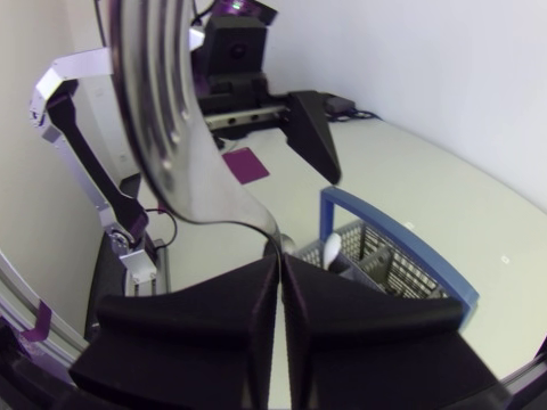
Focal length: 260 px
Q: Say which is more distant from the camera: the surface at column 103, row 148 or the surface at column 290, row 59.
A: the surface at column 103, row 148
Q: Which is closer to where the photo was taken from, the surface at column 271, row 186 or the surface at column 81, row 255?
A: the surface at column 271, row 186
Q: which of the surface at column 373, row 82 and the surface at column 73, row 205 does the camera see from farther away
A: the surface at column 73, row 205
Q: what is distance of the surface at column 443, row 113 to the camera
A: 2.2ft
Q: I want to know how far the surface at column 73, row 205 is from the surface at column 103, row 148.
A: 3.6ft
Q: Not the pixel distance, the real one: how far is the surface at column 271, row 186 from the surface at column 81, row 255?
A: 5.3ft
